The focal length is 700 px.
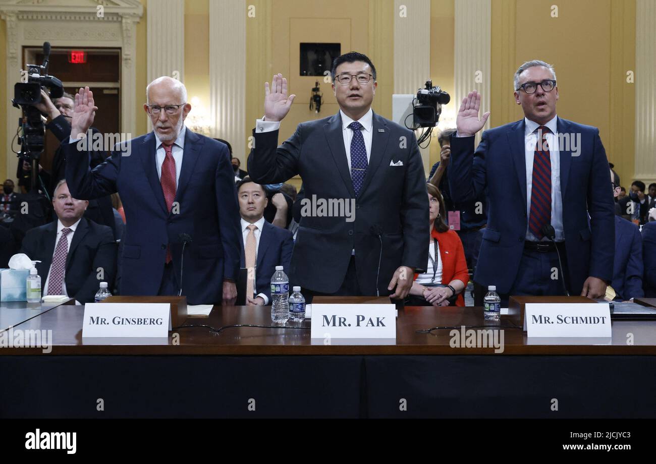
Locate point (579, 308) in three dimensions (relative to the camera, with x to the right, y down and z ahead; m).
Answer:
(0.70, 0.21, 1.95)

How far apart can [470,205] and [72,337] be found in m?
2.86

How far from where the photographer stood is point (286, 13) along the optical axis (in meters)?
10.4

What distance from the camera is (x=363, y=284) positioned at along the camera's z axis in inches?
96.2

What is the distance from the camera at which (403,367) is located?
180 centimetres

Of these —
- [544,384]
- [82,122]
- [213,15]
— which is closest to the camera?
[544,384]

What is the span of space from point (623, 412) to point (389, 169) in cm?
111

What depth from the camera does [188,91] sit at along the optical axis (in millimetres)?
10344

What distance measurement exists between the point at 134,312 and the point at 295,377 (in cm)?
50

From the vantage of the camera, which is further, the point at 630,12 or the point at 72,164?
the point at 630,12

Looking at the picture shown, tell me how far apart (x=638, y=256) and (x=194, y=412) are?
289 cm

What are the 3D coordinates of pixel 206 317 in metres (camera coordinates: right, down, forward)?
(-0.39, 0.28, 2.27)

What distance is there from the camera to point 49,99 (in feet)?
11.4

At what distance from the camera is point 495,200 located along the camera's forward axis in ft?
8.70

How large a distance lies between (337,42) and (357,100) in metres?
8.34

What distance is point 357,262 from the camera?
8.02 feet

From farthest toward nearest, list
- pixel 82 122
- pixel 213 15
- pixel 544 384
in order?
pixel 213 15, pixel 82 122, pixel 544 384

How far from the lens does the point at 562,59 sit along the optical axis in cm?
1066

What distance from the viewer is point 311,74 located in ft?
34.2

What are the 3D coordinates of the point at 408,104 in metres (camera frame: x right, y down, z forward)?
(0.62, -0.98, 5.39)

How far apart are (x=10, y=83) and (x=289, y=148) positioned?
910cm

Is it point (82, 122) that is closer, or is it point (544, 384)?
point (544, 384)

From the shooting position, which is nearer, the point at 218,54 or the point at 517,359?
the point at 517,359
